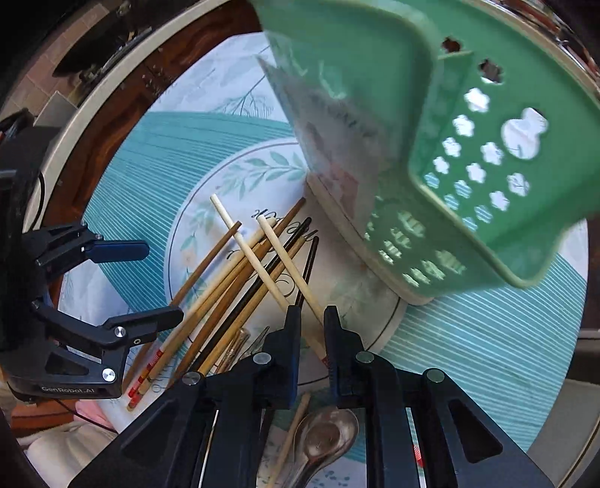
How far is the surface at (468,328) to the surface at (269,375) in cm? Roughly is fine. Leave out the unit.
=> 17
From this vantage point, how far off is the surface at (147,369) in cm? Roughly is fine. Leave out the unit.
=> 18
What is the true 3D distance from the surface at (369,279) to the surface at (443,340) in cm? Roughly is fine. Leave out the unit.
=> 8
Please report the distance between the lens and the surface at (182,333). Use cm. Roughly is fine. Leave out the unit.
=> 18
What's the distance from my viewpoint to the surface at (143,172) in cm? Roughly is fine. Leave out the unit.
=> 25
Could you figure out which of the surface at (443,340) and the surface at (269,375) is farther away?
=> surface at (443,340)
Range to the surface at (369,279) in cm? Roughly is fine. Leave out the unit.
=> 17
